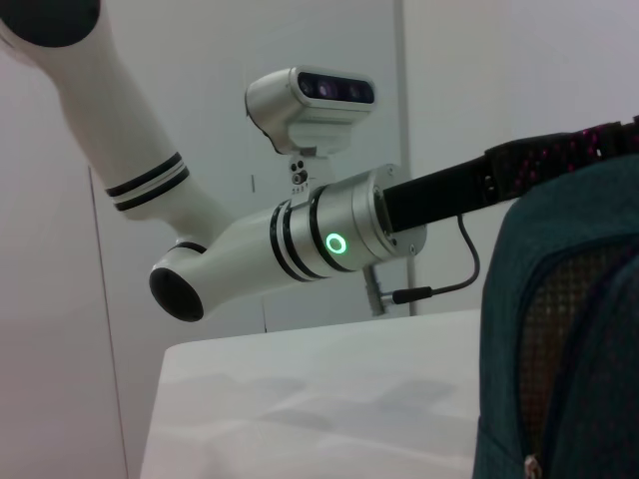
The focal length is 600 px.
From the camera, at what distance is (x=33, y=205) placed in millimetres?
1124

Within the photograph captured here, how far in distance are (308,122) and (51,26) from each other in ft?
0.489

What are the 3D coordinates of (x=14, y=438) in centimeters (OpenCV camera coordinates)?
(-60.5, 38.3, 118.5)

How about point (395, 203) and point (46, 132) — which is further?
point (46, 132)

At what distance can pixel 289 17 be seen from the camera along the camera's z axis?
112.8 cm

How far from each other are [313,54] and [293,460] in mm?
901

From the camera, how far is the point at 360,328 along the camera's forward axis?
66.1 cm

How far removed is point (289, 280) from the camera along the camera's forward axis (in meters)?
0.369

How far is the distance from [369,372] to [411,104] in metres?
0.743

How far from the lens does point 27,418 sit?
3.884 feet

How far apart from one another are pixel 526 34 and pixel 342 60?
407mm

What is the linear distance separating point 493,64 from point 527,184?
70.8 cm

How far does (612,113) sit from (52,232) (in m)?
0.955

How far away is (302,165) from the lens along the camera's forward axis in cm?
36.6

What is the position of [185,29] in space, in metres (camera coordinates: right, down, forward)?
(-0.255, -0.385, 1.105)

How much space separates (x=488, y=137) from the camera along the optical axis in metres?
0.948

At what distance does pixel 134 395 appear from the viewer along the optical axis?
1.218 m

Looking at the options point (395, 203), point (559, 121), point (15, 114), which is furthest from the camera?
point (15, 114)

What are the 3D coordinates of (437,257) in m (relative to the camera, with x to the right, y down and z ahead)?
(0.217, 0.032, 1.177)

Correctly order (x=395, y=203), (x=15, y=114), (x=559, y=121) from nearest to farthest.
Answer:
(x=395, y=203), (x=559, y=121), (x=15, y=114)

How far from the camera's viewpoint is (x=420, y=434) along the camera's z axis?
0.411 metres

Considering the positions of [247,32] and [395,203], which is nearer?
[395,203]

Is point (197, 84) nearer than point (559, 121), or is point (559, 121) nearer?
point (559, 121)
